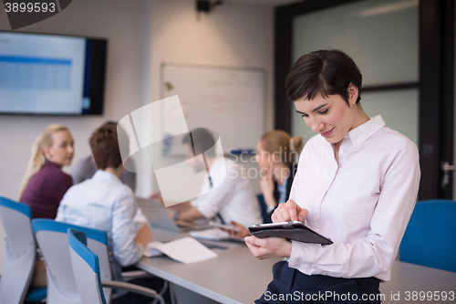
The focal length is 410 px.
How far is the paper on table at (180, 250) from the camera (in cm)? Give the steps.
Opposite edges: (144, 253), (217, 255)
Real size ≈ 36.6 cm
Apparent size = √((217 - 144)² + (255 - 253)²) = 73 px
Depth = focal length × real size / apparent size = 410 × 36.6 / 73 = 205.6 cm
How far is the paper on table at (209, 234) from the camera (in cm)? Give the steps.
Opposite edges: (189, 234), (229, 234)
Real size ≈ 22.6 cm
Apparent size = 229 - 189 = 40 px
Depth = focal length × real size / apparent size = 410 × 22.6 / 40 = 231.7 cm
